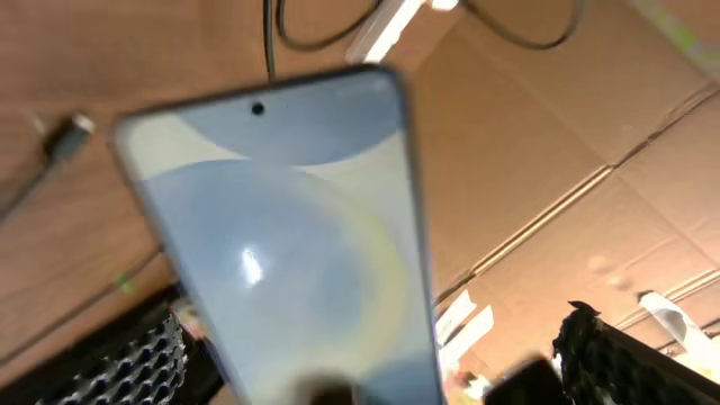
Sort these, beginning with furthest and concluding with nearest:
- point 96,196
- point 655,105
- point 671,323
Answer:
1. point 671,323
2. point 655,105
3. point 96,196

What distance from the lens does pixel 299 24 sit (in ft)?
0.960

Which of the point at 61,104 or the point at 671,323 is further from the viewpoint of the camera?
the point at 671,323

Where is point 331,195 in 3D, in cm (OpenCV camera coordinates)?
(-0.8, -0.2, 10.1)

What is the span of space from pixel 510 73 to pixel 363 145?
2.592 feet

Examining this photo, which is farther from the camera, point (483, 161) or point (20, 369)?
point (483, 161)

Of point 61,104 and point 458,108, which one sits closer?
point 61,104

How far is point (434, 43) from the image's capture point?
0.758 meters

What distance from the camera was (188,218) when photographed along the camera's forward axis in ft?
0.329

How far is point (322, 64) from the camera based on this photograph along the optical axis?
0.386 m

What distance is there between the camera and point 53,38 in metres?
0.153

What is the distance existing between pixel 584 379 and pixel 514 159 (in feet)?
2.637

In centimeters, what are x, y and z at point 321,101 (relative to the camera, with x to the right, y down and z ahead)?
(-1.0, -2.5, 9.0)

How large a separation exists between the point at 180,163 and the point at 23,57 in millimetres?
119

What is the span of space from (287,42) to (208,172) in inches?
9.42

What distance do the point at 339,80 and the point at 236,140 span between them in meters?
0.030

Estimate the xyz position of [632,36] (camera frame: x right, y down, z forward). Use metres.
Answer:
(0.524, -0.322, 0.699)

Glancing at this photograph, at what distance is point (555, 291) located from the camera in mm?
872

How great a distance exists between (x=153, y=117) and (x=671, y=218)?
0.976m

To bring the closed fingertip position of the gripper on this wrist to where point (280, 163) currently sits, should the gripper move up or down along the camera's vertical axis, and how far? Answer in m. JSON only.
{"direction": "up", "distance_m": 0.044}

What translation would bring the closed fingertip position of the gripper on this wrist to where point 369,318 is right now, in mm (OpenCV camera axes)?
(4, 5, 27)

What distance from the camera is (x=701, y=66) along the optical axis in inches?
26.99

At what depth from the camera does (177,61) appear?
0.218 m

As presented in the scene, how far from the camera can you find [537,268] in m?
0.869

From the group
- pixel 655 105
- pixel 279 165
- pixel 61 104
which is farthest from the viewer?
pixel 655 105

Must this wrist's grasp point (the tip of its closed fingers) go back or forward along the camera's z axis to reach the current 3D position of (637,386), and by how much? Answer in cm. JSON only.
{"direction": "back", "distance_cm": 2.7}

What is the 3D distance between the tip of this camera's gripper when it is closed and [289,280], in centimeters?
2.9
